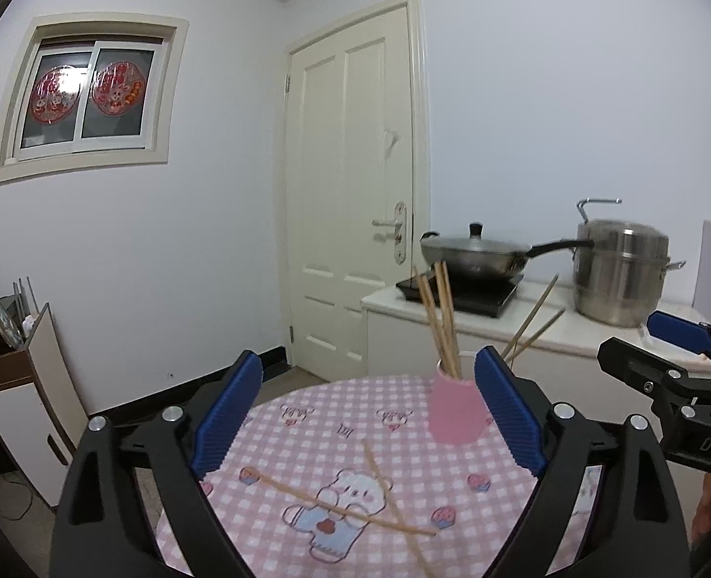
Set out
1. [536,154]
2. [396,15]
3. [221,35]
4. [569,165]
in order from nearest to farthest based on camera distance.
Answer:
[569,165]
[536,154]
[396,15]
[221,35]

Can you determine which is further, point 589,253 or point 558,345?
point 589,253

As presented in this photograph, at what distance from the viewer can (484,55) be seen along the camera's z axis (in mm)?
791

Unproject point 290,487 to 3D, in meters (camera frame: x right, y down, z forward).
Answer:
(-0.078, 0.233, 0.289)

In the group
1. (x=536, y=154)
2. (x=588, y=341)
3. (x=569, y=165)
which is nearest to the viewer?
(x=588, y=341)

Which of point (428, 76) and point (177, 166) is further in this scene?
point (177, 166)

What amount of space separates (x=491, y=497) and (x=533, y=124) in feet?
3.439

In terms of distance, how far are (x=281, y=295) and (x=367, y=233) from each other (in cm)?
78.8

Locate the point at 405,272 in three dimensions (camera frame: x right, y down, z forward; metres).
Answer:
(0.208, -0.068, 1.241)

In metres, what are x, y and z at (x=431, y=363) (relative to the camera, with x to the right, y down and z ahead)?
(0.175, 0.175, 0.669)

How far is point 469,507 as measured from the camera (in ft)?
0.810

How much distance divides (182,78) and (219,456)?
174.2cm

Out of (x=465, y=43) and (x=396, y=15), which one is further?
(x=396, y=15)

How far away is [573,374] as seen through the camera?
46.0 centimetres

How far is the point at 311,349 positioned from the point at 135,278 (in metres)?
1.085

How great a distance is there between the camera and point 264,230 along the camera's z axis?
5.572ft

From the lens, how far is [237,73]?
4.251ft

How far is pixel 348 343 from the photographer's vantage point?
1561 mm

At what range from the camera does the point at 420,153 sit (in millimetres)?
1067

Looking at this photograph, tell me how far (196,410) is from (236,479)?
0.306 metres

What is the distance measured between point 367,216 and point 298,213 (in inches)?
18.69

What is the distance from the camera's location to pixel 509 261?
2.136 feet

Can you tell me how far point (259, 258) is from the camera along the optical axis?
5.587ft
